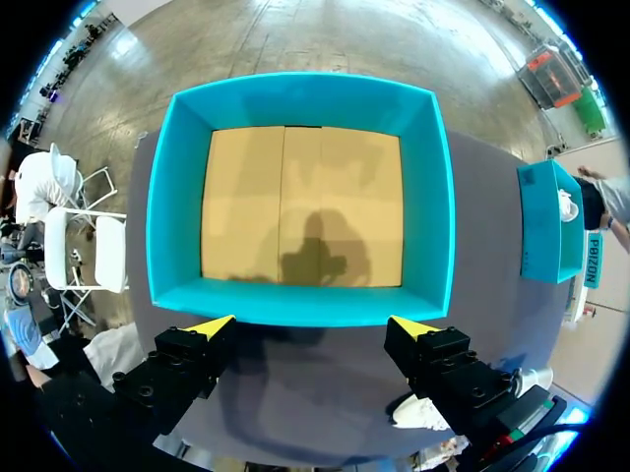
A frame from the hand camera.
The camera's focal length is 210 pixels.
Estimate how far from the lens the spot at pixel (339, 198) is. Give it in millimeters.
336 mm
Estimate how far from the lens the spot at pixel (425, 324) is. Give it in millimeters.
348 mm
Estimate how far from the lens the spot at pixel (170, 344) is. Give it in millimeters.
62 mm
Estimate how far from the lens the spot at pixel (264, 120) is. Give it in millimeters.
310 mm
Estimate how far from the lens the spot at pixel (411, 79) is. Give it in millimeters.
1026 mm
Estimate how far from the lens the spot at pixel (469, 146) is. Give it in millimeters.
340 mm
